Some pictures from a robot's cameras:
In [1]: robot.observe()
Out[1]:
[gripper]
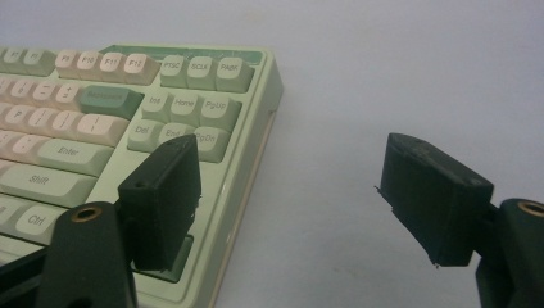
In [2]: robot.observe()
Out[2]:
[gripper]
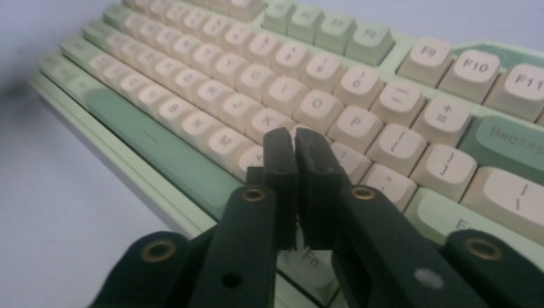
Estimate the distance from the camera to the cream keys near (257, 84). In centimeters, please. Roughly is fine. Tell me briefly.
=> 14 centimetres from the camera.
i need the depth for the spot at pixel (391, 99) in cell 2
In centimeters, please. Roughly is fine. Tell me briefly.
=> Roughly 12 centimetres.
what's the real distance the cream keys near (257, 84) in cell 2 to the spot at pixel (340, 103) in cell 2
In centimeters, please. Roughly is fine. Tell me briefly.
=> About 4 centimetres, straight-line.
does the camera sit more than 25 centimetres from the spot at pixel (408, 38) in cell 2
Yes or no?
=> No.
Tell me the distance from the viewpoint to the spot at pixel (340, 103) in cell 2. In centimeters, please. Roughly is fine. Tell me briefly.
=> Somewhere near 12 centimetres.
